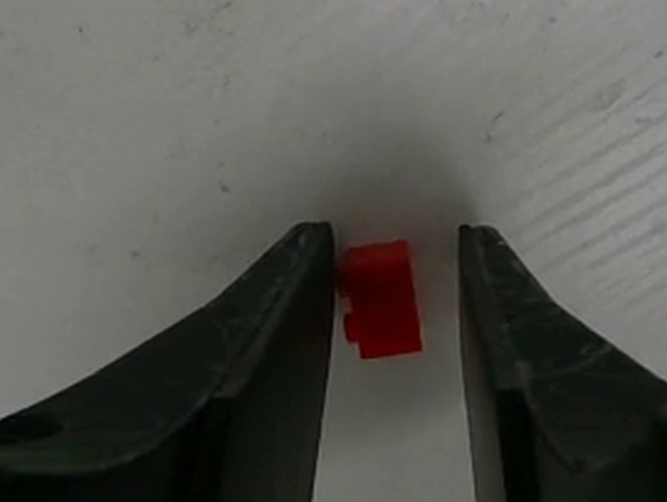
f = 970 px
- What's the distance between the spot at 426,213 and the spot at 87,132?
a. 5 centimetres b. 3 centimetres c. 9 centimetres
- a. 5 centimetres
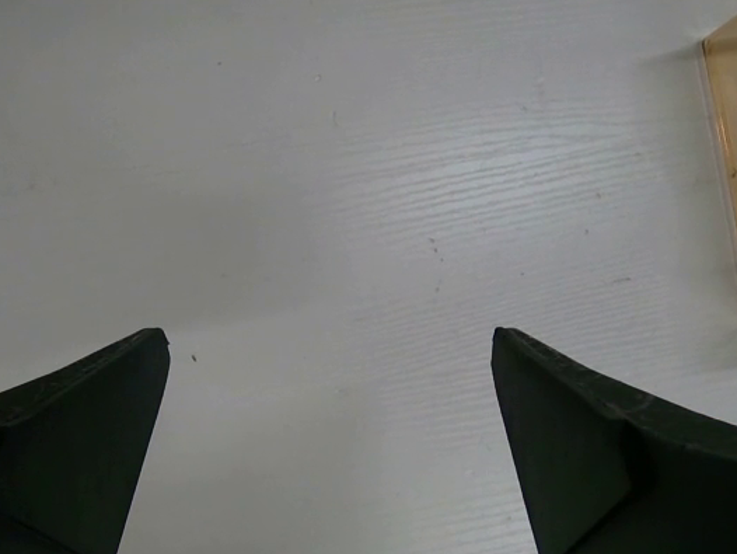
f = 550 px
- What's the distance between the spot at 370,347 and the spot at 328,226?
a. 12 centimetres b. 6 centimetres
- b. 6 centimetres
